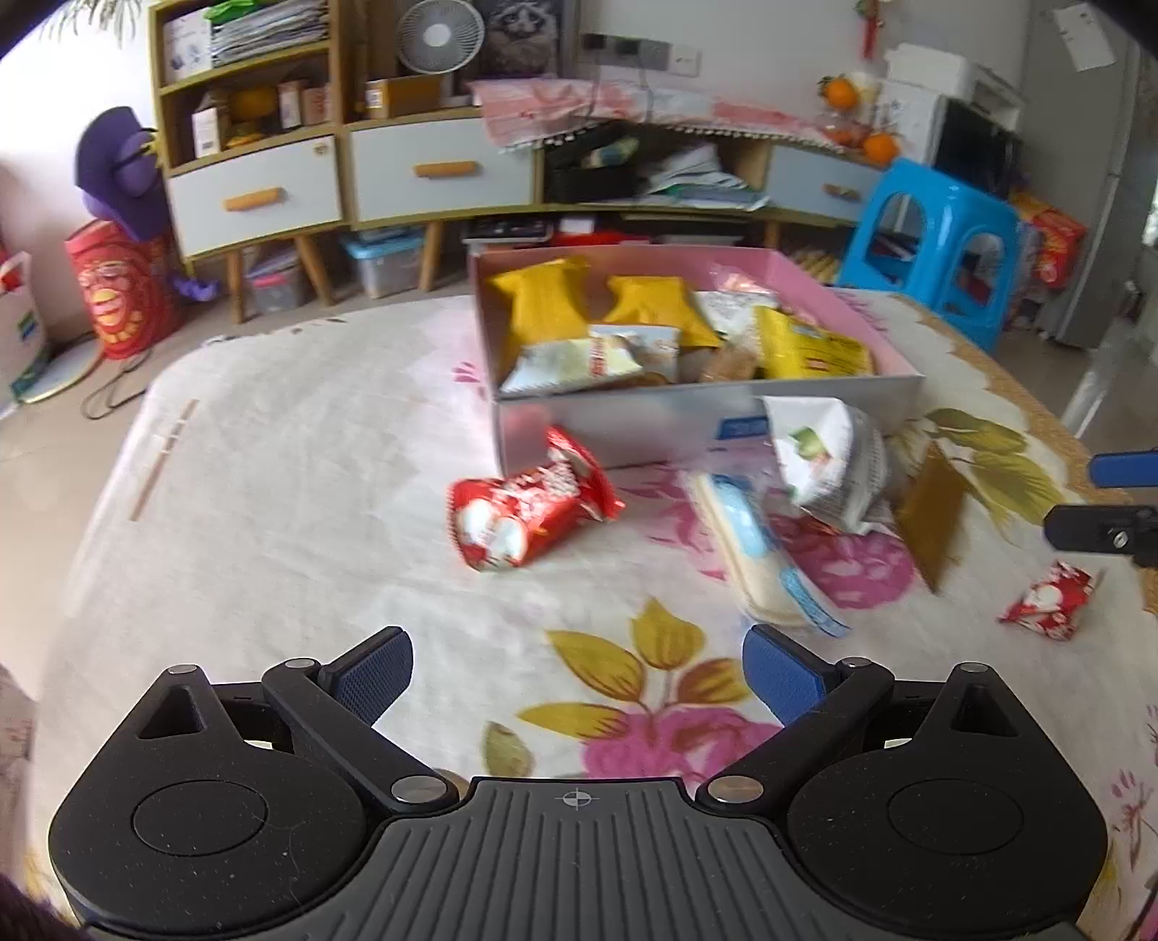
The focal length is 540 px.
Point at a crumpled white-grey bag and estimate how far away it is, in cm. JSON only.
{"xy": [826, 455], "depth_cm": 23.8}
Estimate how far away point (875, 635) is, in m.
0.205
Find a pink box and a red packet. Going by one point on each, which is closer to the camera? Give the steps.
Pink box: pixel (830, 302), depth ≈ 34.8 cm
Red packet: pixel (527, 507), depth ≈ 22.6 cm
Comparison: 22.6 < 34.8
Closer to the camera: red packet
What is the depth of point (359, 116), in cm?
81.1
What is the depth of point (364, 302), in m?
1.090
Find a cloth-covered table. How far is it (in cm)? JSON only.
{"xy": [289, 463], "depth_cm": 26.6}
